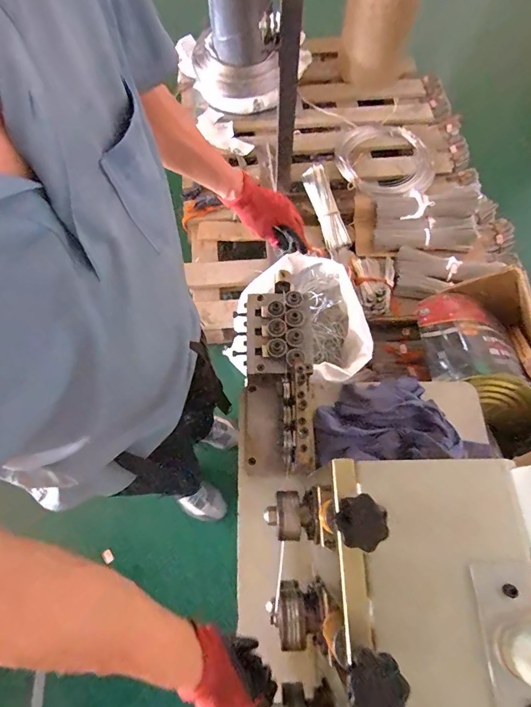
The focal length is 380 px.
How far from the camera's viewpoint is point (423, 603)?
41.4 cm

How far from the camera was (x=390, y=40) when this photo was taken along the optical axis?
1.646 meters

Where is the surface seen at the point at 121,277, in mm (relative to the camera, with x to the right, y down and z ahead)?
(-110, -58, 290)

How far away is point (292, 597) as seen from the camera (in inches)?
18.48

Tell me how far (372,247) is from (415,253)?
160mm

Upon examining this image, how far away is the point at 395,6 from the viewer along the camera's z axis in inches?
62.57

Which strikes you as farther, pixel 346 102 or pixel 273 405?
pixel 346 102

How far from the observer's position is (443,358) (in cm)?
97.8

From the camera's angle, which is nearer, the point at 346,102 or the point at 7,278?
the point at 7,278

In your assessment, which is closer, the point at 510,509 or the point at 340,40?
the point at 510,509

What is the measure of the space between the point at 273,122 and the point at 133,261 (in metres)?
1.483

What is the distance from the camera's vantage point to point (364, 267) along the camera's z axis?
1267mm

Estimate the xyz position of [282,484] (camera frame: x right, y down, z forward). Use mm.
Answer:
(29, 220, 637)

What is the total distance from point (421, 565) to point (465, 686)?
10.5cm

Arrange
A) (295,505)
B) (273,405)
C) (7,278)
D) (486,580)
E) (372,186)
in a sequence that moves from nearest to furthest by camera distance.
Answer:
(7,278) < (486,580) < (295,505) < (273,405) < (372,186)

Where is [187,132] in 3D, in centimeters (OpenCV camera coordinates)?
(-10.8, -30.9, 53.1)

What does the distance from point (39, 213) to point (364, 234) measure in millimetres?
1335

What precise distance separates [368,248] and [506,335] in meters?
0.585

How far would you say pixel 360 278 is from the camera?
125.7cm

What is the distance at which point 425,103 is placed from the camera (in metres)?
1.640

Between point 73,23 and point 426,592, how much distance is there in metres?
0.579

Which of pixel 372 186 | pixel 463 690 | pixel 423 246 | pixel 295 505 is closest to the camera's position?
pixel 463 690

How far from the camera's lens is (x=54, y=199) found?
207 millimetres
